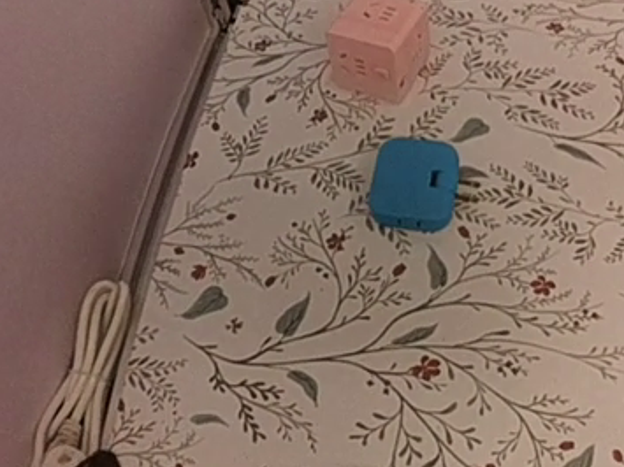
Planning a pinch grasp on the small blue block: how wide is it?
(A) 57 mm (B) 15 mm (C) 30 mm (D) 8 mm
(A)

